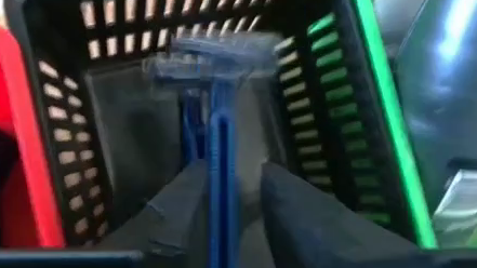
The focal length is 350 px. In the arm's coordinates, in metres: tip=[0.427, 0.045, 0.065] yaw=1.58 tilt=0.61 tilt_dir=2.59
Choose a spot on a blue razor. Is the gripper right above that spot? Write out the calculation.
Blue razor: at (213, 143)
Where the gripper would land: (186, 174)
Error right in the image ≈ -0.008 m (measured parallel to the ground, though from here the point appears right of the landing spot)
Error up in the image ≈ 0.010 m
Image right, in the arm's axes = (cos(yaw), sin(yaw)) = (cos(1.58), sin(1.58)) = (-0.009, 1.000)
Image up, in the arm's axes = (-sin(yaw), cos(yaw)) = (-1.000, -0.009)
Move = error right × image right + error up × image up = -0.008 × (-0.009, 1.000) + 0.010 × (-1.000, -0.009) = (-0.010, -0.008) m
Goal = tip + move = (0.427, 0.045) + (-0.010, -0.008) = (0.417, 0.037) m
Distance to move = √((-0.010)² + (-0.008)²) = 0.013 m
Lined up (within 0.02 m)? 0.013 < 0.02, so yes
